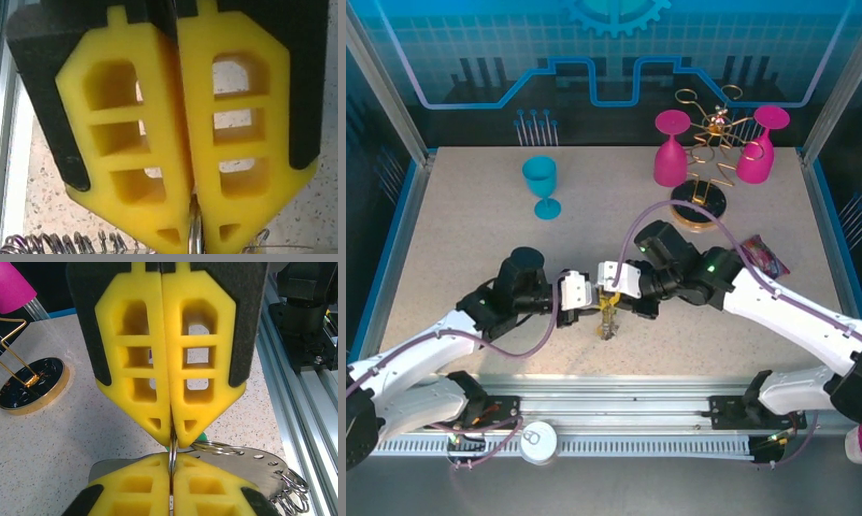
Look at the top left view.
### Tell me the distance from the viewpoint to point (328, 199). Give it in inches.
Approx. 11.7 inches

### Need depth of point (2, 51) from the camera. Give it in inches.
Approx. 12.6 inches

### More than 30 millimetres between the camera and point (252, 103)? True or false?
True

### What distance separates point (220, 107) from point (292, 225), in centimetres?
Approx. 24.0 centimetres

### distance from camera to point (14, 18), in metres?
Approx. 0.075 metres

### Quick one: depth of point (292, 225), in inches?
Approx. 11.4 inches

